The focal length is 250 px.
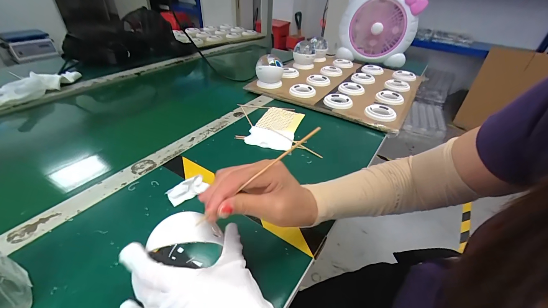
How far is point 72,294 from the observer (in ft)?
0.868

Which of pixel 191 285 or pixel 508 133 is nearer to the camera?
pixel 191 285

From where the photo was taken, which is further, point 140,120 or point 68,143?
point 140,120

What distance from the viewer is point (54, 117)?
0.715 meters

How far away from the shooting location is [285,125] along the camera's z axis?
579mm

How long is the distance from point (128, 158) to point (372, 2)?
1.150 meters

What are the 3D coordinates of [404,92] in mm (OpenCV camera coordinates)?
(390, -183, 747)

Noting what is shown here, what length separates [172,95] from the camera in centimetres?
93.2

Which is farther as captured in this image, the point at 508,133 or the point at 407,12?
the point at 407,12

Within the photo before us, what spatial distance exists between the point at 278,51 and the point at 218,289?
1418 mm

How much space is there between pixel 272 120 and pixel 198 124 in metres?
0.549

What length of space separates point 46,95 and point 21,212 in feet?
1.536

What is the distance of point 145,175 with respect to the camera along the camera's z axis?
416 mm

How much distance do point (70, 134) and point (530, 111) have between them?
1040mm

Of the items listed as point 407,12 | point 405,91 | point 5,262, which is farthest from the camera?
point 407,12

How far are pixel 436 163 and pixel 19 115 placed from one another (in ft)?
3.022

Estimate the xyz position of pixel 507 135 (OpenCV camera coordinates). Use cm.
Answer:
(23.1, -1.8, 24.7)

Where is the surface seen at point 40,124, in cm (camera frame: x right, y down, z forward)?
(-66.5, -8.5, 71.1)

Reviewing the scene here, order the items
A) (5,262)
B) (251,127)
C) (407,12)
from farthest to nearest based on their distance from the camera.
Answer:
(407,12) → (251,127) → (5,262)

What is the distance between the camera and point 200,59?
0.986m

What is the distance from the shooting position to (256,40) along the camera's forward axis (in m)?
1.400

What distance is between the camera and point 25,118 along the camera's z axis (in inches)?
25.44

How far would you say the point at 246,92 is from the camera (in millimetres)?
740
